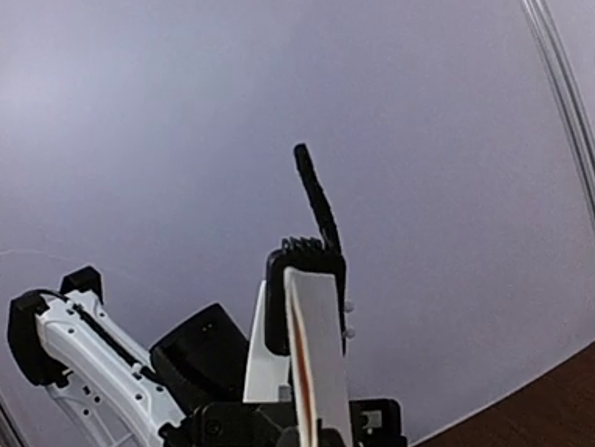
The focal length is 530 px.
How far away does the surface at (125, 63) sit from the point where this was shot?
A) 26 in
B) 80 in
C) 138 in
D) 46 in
A
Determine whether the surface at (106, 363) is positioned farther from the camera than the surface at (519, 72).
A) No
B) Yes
A
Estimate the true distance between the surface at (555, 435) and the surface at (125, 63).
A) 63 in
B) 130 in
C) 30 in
C
